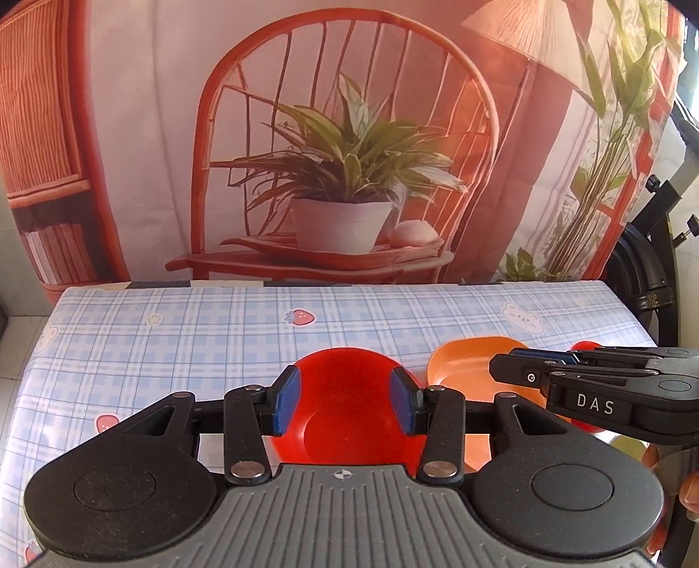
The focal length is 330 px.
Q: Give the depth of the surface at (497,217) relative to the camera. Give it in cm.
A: 50.7 cm.
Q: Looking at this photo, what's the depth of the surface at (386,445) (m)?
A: Estimated at 0.235 m.
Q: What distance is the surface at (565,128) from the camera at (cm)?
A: About 38.8 cm from the camera.
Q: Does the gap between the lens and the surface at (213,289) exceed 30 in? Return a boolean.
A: False
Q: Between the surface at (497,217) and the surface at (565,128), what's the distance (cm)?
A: My estimate is 20.5 cm.
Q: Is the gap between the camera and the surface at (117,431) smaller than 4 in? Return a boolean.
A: True
